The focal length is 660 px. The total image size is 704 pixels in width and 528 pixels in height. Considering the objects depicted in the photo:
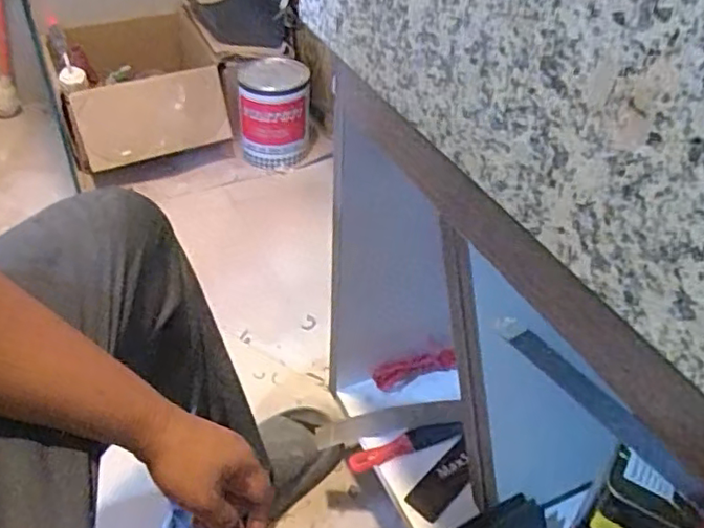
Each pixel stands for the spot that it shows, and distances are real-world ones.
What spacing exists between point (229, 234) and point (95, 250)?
2.688 ft

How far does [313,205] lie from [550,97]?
3.778 ft

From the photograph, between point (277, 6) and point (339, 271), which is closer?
point (339, 271)

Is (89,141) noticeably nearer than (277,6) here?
Yes

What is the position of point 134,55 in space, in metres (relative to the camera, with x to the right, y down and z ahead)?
(-0.578, -0.556, 1.718)

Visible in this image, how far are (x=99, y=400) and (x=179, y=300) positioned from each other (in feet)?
0.618

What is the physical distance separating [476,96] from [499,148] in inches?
1.22

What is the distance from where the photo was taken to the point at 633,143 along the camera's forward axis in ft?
0.886

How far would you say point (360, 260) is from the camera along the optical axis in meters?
0.786

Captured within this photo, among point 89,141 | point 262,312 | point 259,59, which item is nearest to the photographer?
point 262,312

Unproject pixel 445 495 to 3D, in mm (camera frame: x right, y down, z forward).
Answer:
(107, 266, 769)

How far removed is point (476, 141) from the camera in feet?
1.205

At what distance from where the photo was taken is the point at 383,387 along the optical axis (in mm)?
879

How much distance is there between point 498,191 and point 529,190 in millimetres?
26

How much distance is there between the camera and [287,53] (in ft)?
5.413

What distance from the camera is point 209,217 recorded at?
1424 mm

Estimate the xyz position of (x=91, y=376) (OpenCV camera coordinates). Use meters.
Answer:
(-0.192, 0.083, 0.474)

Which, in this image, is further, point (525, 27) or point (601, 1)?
point (525, 27)

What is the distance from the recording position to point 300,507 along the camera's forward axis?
3.032 ft

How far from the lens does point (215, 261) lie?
1.316m

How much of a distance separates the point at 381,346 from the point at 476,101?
21.80 inches

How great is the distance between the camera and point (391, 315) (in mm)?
845

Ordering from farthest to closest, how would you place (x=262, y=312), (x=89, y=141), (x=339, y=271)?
1. (x=89, y=141)
2. (x=262, y=312)
3. (x=339, y=271)
